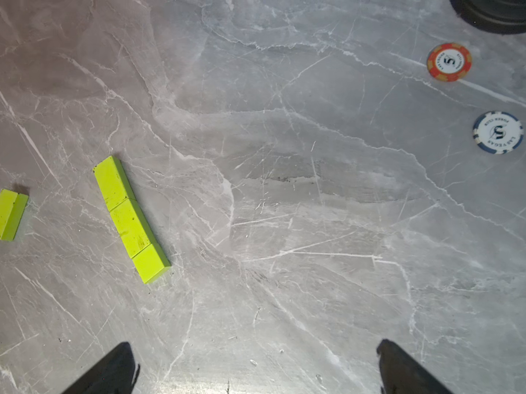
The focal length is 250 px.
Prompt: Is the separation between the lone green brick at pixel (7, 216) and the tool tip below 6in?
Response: no

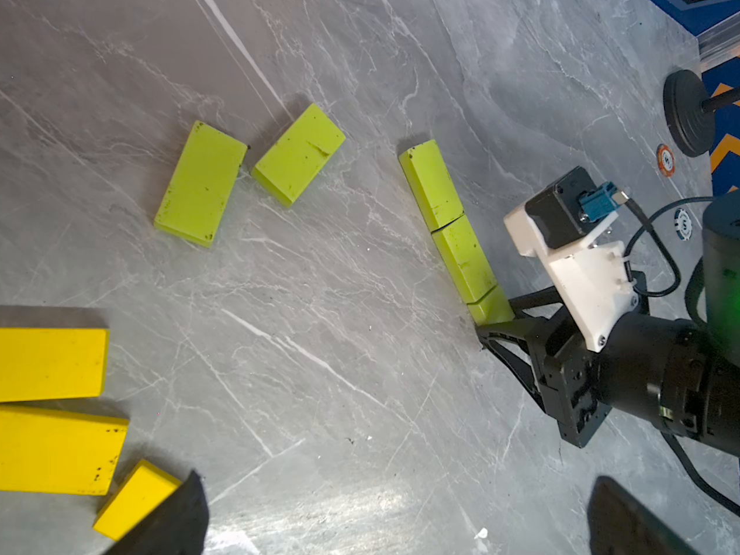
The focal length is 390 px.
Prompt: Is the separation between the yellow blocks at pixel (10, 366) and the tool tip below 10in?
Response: yes

